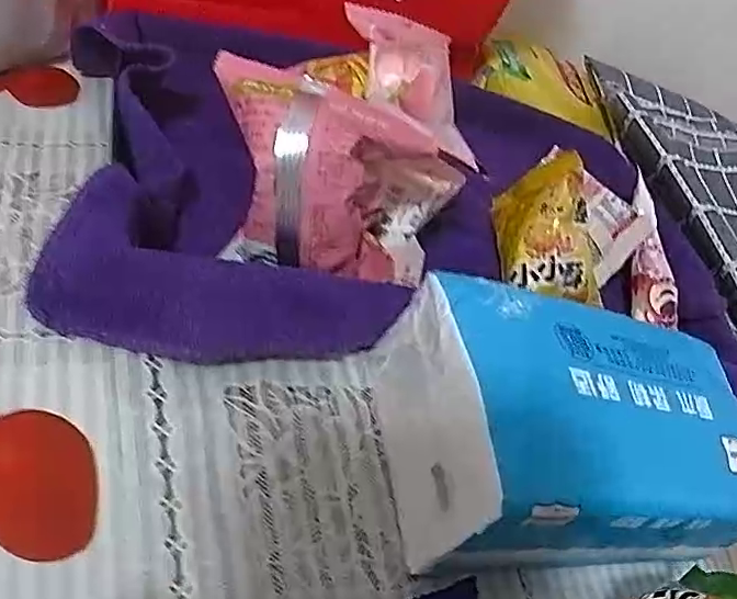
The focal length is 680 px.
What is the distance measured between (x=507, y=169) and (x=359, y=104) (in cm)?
20.7

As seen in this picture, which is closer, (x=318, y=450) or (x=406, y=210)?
(x=318, y=450)

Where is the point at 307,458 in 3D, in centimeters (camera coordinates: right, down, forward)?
(-2.0, 5.3, 22.0)

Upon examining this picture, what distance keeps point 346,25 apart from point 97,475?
0.29m

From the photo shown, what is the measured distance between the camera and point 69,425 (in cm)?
19.4

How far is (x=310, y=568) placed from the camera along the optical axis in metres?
0.19

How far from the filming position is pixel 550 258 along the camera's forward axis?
0.31 meters

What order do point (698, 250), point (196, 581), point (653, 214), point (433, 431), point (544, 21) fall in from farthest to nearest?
1. point (544, 21)
2. point (698, 250)
3. point (653, 214)
4. point (433, 431)
5. point (196, 581)

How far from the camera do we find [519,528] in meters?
0.18

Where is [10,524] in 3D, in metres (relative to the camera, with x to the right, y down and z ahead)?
(-0.101, 0.061, 0.163)

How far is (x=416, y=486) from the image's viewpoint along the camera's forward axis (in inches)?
8.34

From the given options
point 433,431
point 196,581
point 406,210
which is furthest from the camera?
point 406,210

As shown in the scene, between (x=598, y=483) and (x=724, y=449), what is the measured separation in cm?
8.1

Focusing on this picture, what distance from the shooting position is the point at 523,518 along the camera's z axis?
17.7cm

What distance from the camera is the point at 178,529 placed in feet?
0.60

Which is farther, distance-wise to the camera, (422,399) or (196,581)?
(422,399)

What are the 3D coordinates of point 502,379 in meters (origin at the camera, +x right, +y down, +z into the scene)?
(0.040, 0.022, 0.198)

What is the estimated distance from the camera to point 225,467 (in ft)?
0.68

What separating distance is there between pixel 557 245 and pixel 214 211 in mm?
157

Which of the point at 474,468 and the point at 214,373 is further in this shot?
the point at 214,373

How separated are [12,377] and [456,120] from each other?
31.6 cm

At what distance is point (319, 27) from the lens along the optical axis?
37.3 cm
